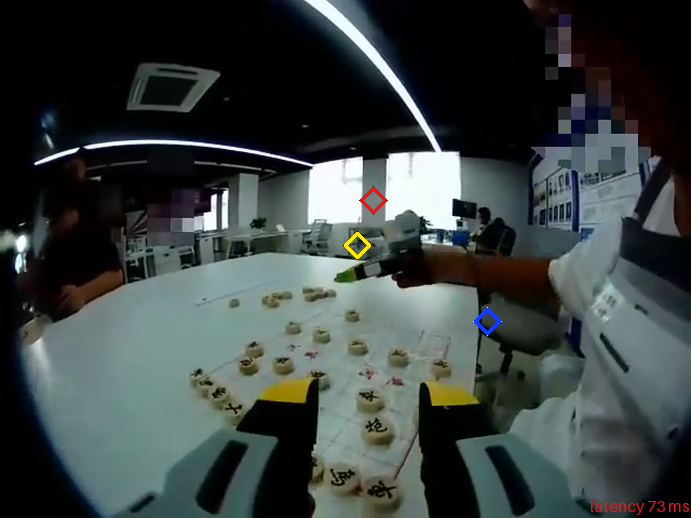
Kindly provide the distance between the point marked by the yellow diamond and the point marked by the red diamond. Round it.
1.1 meters

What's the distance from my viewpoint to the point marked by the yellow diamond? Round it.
4.8 meters

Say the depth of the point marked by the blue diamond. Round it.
0.9 meters

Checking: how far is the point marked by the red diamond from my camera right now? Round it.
5.0 meters

